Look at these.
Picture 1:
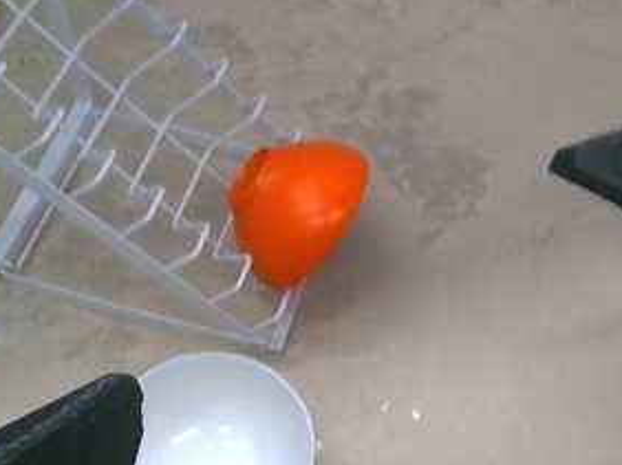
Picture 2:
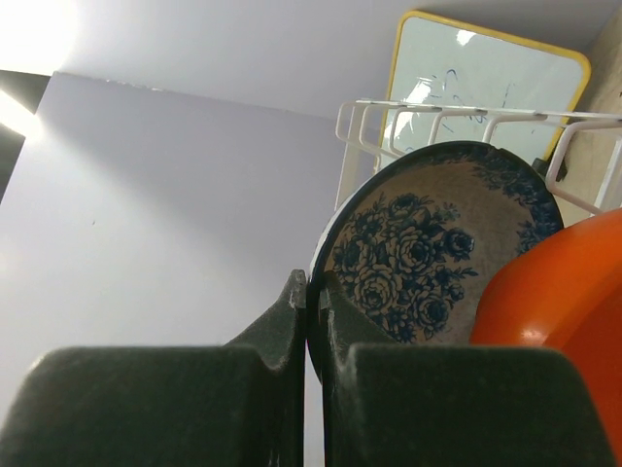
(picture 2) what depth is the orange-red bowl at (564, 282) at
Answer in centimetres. 9.7 cm
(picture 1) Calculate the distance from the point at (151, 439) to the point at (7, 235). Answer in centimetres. 19.1 cm
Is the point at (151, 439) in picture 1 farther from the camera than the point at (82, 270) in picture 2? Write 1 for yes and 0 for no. 0
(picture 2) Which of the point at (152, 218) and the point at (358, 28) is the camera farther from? the point at (152, 218)
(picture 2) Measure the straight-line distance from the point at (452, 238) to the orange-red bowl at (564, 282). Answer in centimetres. 6.9 cm
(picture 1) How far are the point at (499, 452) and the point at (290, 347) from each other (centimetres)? 16.4 cm
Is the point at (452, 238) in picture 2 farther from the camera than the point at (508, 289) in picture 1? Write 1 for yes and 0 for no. 0
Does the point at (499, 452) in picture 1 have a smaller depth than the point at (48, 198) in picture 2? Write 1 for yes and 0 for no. 1
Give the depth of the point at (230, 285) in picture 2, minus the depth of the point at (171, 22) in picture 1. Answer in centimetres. -14.1 cm
